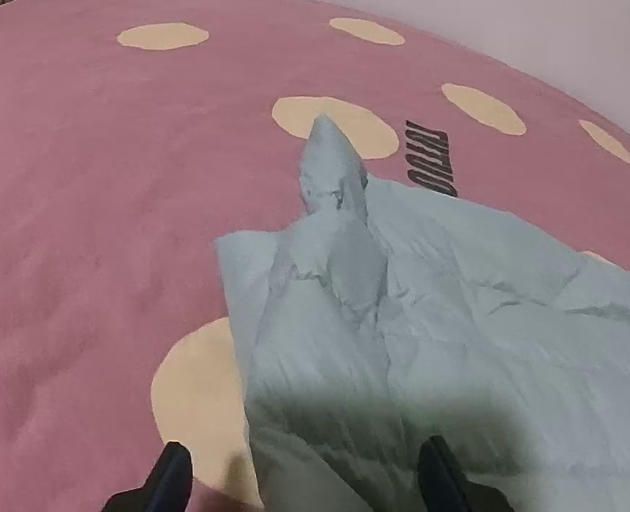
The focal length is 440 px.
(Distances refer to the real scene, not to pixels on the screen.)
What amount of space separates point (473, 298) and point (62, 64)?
418 millimetres

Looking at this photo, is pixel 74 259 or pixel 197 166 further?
pixel 197 166

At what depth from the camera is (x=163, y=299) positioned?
0.191 metres

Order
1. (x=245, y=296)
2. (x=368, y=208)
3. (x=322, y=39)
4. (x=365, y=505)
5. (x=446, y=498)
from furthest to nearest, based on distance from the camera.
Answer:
(x=322, y=39) > (x=368, y=208) > (x=245, y=296) > (x=365, y=505) > (x=446, y=498)

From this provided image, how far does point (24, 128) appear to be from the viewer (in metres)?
0.272

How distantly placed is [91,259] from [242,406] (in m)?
0.108

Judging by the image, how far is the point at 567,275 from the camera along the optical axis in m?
0.248

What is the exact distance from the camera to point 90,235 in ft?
0.691

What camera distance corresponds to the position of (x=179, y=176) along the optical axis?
0.257 metres

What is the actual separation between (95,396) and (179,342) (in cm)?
4.3

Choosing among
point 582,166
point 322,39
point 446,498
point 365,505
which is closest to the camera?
point 446,498

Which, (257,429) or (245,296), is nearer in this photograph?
(257,429)

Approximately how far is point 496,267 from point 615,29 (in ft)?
2.146

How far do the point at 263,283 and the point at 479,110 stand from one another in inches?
14.56

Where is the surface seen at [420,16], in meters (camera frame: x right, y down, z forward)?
(0.175, -0.413, 0.652)

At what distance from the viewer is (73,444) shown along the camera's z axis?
134mm

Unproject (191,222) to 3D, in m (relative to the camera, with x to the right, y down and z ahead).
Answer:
(-0.066, -0.020, 0.232)

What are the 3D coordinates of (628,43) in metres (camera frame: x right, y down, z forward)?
(0.527, -0.398, 0.551)

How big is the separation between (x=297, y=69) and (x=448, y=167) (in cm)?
18.0

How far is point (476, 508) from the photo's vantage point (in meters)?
0.077

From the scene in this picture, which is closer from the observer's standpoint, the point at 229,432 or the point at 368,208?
the point at 229,432

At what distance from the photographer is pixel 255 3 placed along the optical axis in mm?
567

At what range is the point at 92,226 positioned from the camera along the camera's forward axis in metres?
0.215
